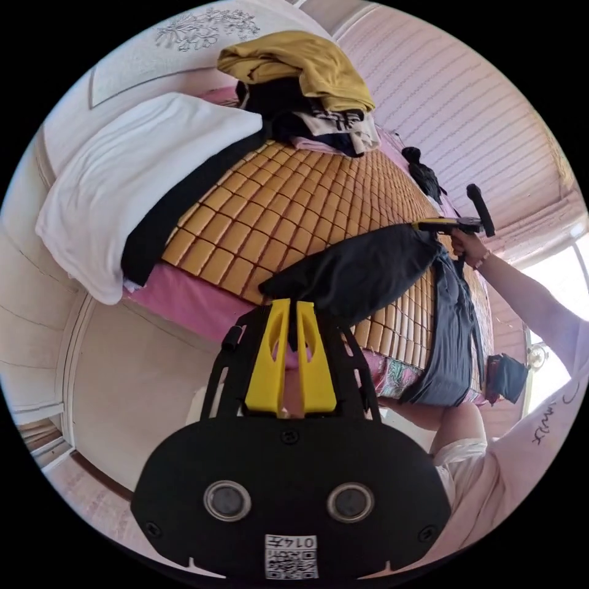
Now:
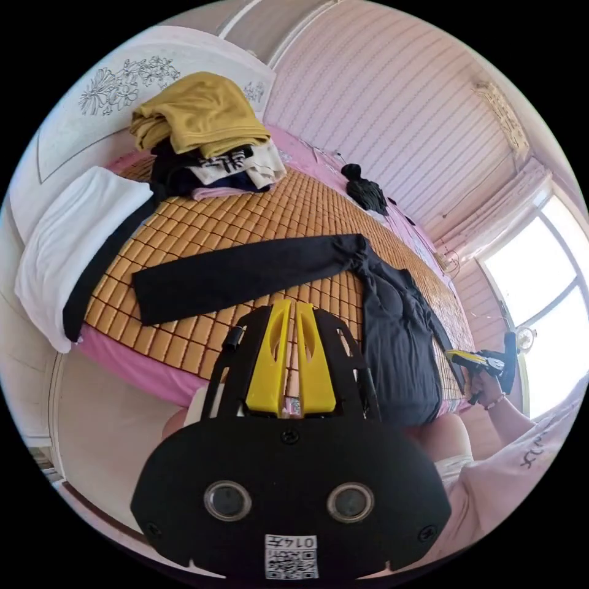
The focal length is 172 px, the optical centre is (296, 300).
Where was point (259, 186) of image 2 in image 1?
[357, 151]
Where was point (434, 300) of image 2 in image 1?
[473, 295]
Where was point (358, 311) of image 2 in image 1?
[431, 289]
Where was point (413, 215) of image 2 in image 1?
[460, 209]
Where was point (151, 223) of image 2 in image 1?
[251, 159]
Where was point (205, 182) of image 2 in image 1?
[314, 133]
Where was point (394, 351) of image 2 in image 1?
[450, 332]
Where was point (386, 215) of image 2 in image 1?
[440, 203]
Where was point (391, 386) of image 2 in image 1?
[446, 362]
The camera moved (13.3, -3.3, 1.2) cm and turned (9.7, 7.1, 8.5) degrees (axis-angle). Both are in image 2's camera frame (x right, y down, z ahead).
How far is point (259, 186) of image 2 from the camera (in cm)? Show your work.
Match in image 1: (357, 151)
Lens distortion: too large to triangulate
Depth by eye ~ 32.9 cm
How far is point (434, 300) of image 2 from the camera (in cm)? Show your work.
Match in image 1: (473, 295)
Lens distortion: too large to triangulate
Depth by eye ~ 68.9 cm
